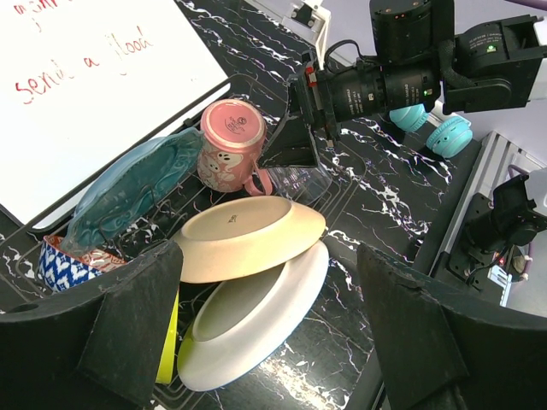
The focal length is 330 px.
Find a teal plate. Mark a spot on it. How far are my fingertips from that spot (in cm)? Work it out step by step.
Where the fingertips would meet: at (270, 251), depth ≈ 14.9 cm
Teal plate: at (137, 184), depth ≈ 40.0 cm
Ahead = object depth - fingertip depth = 40.0 - 14.9 = 25.1 cm
Right of the fingertips ≈ -16.4 cm
Down from the fingertips ≈ -4.8 cm
Total distance = sqrt(ahead^2 + right^2 + down^2) = sqrt(25.1^2 + (-16.4)^2 + (-4.8)^2) = 30.4 cm
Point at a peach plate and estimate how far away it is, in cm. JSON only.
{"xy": [248, 235], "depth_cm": 33.7}
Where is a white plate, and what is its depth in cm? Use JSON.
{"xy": [256, 316], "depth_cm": 29.2}
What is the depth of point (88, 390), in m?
0.074
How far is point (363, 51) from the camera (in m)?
0.808
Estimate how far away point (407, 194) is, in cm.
62.7
